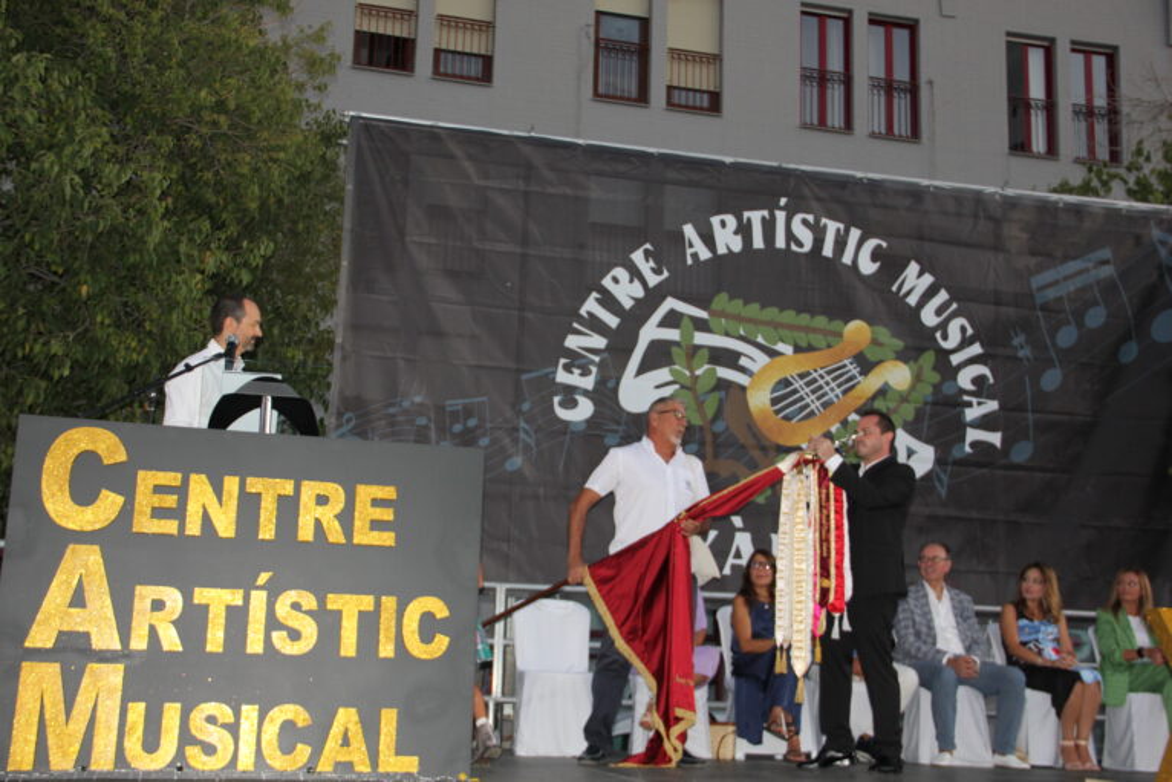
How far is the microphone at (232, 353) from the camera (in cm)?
473.8
